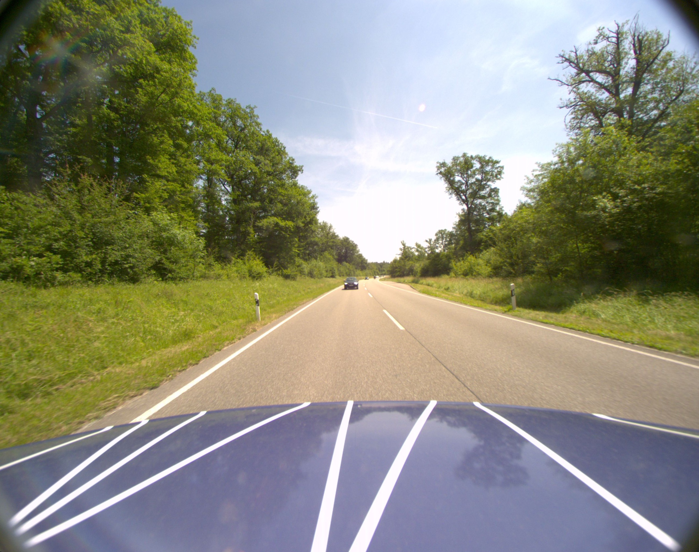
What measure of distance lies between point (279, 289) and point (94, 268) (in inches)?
547

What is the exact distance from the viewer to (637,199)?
10.9 meters

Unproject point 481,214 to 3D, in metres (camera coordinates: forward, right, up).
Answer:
(50.00, 26.54, 12.96)

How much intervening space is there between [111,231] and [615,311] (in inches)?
747

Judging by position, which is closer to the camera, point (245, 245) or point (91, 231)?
point (91, 231)

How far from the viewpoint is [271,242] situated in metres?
37.0

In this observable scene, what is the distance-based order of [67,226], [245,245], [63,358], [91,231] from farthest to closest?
[245,245], [91,231], [67,226], [63,358]

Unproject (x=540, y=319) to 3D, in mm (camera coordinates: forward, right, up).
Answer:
(8236, 6358, -1373)

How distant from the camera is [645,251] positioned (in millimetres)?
11223

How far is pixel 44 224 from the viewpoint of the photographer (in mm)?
9434

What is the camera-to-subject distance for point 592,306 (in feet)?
32.2

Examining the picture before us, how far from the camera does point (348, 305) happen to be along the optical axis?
14.0 meters

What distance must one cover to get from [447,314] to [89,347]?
1029 centimetres

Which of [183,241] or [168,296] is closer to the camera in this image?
[168,296]

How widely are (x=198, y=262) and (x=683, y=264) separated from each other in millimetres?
23920

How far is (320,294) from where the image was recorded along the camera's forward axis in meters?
23.2

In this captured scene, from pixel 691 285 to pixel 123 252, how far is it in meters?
23.5

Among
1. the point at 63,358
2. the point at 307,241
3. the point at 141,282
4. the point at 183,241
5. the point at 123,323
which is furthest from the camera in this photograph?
the point at 307,241

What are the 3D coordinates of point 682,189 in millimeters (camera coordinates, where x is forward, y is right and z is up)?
(9046, 12226, 3275)

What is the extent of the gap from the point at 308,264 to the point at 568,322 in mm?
62752

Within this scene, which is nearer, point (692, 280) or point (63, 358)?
point (63, 358)

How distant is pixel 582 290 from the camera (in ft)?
39.8

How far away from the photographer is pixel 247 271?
2408 cm
